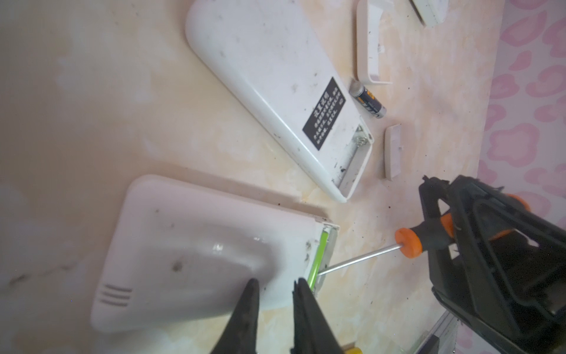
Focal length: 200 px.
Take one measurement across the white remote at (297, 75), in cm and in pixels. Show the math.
Real size ≈ 5.2 cm
Endpoints: (253, 116), (324, 51)
Size in the image = √((324 - 253)² + (116 - 51)²) = 96 px
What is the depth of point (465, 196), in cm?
11.9
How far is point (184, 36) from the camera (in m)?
0.08
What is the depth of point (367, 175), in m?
0.18
